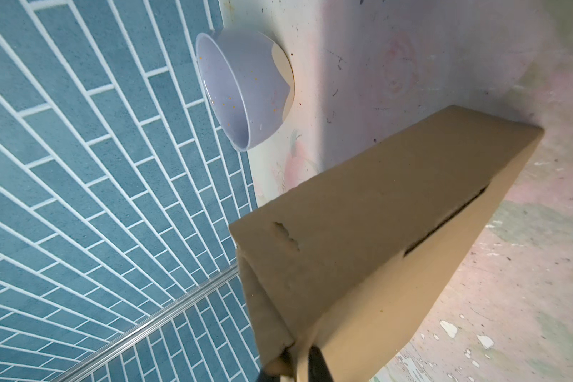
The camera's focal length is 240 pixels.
the paper box seen at [353, 249] depth from viewpoint: 9 centimeters
the paper box seen at [353, 249] sideways distance from gripper: Right: 2 centimeters
